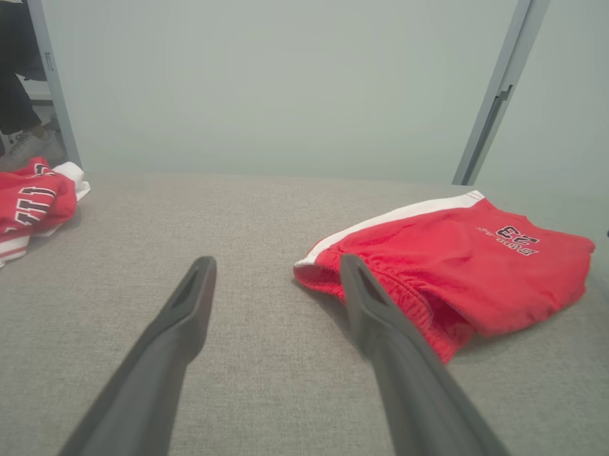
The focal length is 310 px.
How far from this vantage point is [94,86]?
2.042 feet

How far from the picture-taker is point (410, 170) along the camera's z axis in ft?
2.65

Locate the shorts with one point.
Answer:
(448, 265)

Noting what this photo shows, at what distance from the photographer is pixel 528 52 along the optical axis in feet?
2.29

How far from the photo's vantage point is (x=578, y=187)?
2.914ft

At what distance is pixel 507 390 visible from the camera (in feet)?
0.66

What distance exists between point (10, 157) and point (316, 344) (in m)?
1.71

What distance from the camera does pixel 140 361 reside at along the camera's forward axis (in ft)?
0.20

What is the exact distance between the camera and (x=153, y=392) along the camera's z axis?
0.06 meters

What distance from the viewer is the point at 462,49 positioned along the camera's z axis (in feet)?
2.22

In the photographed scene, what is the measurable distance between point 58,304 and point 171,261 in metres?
0.09

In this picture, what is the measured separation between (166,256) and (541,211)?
48.5cm

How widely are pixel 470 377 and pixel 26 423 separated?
0.27m

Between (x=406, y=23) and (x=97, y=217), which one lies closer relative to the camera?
(x=97, y=217)

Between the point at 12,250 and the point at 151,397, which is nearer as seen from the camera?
the point at 151,397

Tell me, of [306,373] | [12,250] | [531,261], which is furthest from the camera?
[531,261]

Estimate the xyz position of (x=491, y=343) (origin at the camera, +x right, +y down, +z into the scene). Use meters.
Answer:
(0.134, 0.084, 0.228)

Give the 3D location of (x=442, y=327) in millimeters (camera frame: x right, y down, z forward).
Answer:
(89, 65, 207)
